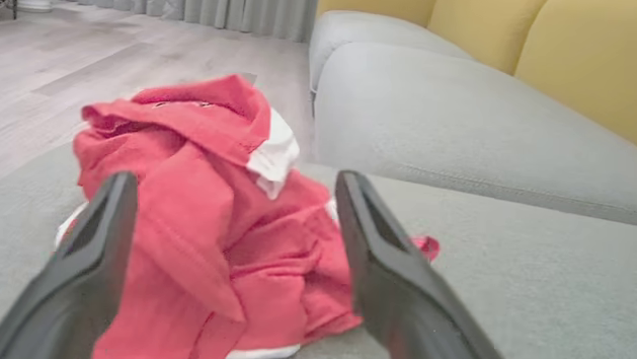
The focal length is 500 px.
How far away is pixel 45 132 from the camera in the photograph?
132.2 centimetres

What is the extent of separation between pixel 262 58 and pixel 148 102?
8.613ft

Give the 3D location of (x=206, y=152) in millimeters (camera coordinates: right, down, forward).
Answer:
(-64, -15, 276)

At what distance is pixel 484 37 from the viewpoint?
2003mm

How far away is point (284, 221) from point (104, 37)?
277.3 centimetres

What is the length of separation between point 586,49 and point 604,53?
8.3 cm

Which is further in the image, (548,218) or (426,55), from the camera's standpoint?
(426,55)

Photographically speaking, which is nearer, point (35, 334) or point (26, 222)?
point (35, 334)

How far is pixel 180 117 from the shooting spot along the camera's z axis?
11.04 inches

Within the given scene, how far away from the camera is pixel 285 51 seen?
10.677ft

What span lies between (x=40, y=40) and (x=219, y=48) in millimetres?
1036

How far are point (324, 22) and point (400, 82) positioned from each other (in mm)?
1539

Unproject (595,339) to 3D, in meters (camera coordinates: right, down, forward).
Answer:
(0.168, 0.097, 0.335)

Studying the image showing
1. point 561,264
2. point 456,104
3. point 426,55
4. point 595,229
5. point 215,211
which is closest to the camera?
point 215,211

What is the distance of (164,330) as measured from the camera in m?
0.231

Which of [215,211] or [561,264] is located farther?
[561,264]

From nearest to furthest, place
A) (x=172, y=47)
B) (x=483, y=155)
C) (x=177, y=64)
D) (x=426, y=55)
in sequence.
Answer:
(x=483, y=155) < (x=426, y=55) < (x=177, y=64) < (x=172, y=47)

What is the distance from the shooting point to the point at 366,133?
0.845 meters

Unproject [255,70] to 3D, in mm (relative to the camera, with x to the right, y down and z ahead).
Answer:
(-324, -567, 2531)

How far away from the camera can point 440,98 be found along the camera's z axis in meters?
0.976

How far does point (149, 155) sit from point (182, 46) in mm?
2721

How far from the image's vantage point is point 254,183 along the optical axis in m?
0.281

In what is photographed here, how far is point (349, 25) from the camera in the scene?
209.2cm
